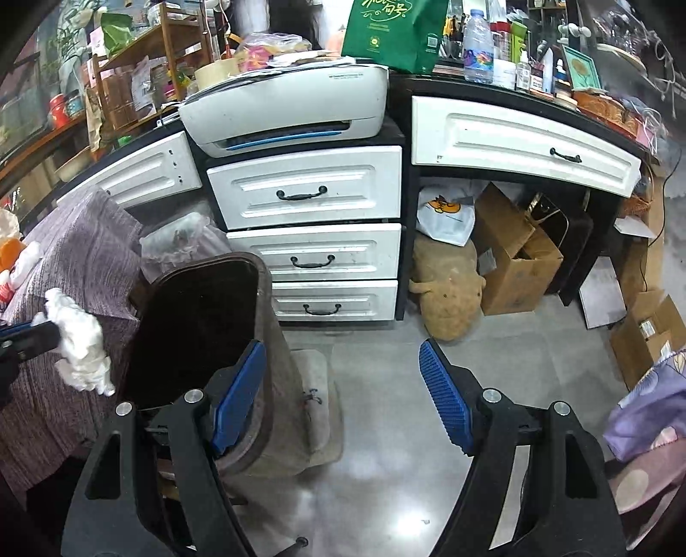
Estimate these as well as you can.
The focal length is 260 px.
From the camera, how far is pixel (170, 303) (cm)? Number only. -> 36.1
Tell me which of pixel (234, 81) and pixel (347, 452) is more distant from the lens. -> pixel (347, 452)
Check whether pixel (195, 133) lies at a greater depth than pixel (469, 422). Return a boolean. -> True
